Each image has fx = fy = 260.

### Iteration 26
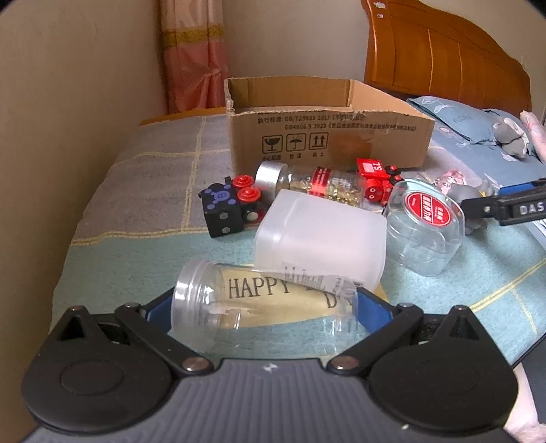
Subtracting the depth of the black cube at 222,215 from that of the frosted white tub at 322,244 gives -4.6 cm.
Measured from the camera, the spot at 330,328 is 15.1 cm away.
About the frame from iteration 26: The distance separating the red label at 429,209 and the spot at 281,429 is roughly 19.9 cm.

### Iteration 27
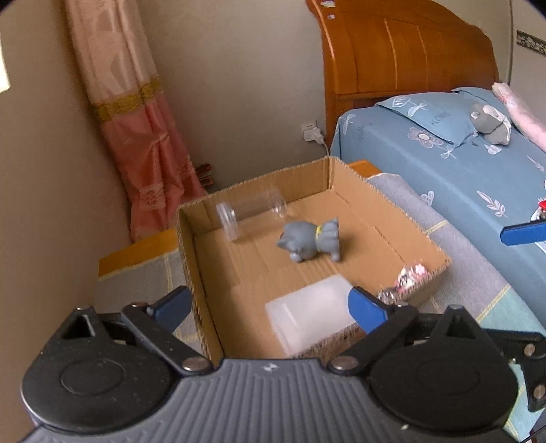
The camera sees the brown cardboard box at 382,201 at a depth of 29.6 cm.
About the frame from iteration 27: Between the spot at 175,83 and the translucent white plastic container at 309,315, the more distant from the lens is the spot at 175,83.

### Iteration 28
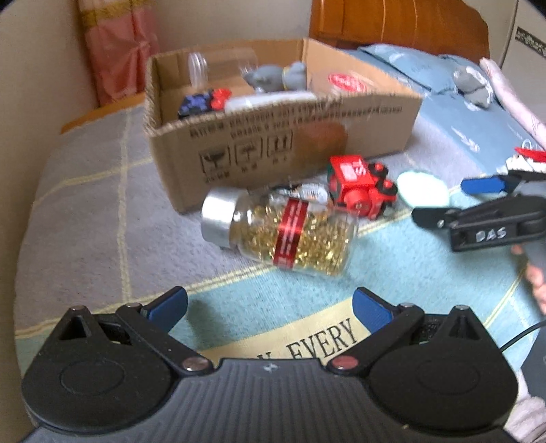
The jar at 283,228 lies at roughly 14.0 cm from the camera.
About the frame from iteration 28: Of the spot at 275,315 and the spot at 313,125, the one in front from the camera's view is the spot at 275,315.
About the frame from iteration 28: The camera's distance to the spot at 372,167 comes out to 19.6 cm.

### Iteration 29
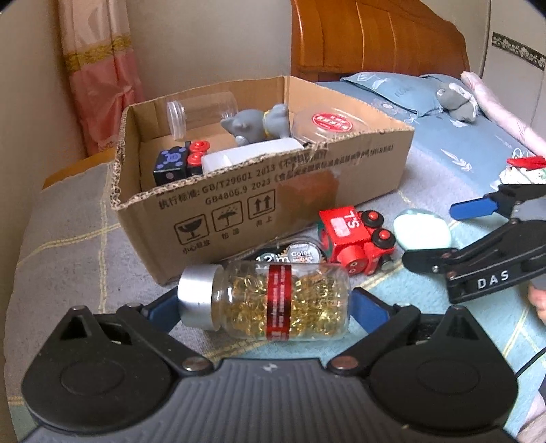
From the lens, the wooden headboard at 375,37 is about 94.2 cm away.
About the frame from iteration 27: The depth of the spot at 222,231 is 37.0 cm.

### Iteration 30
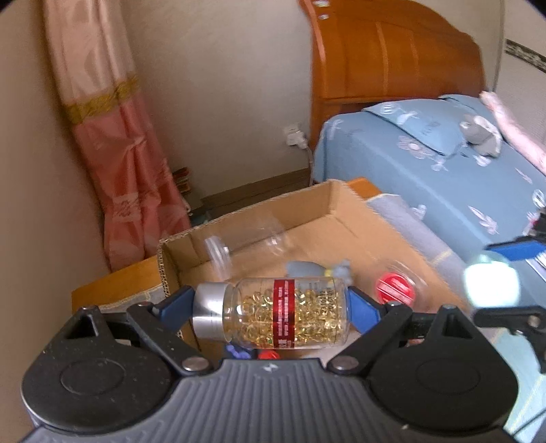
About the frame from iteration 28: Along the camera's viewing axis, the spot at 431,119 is 57.1 cm out.

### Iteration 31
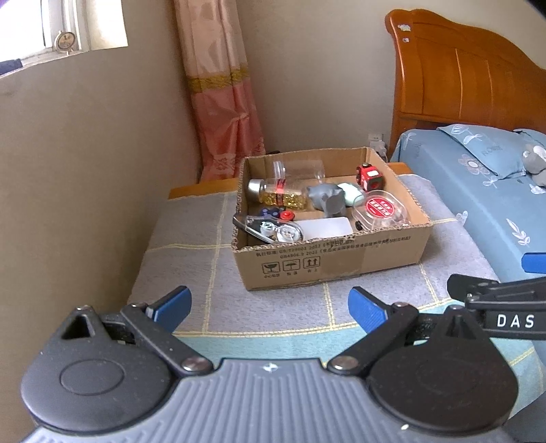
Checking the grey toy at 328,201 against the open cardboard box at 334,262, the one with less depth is the open cardboard box.
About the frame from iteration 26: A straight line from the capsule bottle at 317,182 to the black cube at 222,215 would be 8.0 cm long.
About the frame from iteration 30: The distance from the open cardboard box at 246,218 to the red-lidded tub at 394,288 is 18.6 cm.
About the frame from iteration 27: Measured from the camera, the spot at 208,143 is 107.4 cm away.
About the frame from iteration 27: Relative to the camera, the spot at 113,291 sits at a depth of 32.0 cm.
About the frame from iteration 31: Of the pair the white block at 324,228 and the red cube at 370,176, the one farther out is the red cube.
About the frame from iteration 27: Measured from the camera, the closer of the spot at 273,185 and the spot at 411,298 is the spot at 411,298.
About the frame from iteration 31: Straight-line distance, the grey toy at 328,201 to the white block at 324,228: 5.7 cm.
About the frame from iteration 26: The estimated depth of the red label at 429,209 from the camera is 17.9 cm.
